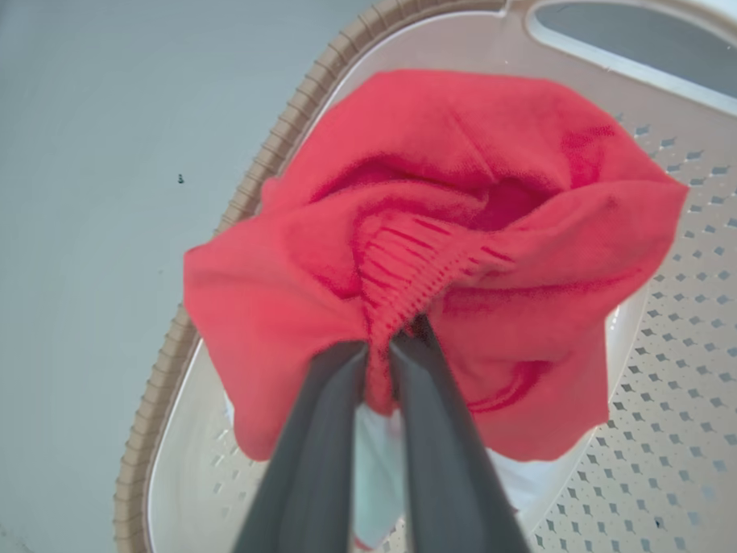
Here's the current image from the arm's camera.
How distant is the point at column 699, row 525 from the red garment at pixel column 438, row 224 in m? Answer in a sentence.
I'd say 0.173 m.
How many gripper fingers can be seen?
Two fingers
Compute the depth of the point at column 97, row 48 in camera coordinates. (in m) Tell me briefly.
Roughly 0.362 m from the viewpoint.
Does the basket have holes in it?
Yes, the basket has many small holes in it.
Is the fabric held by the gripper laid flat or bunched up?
It is bunched up.
